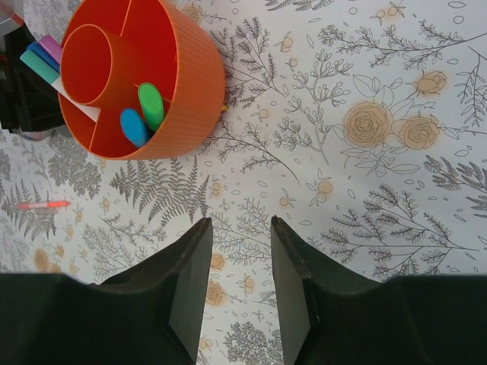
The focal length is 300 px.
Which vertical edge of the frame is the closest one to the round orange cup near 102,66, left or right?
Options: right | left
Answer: left
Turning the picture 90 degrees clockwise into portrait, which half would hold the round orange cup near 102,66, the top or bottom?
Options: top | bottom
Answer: top
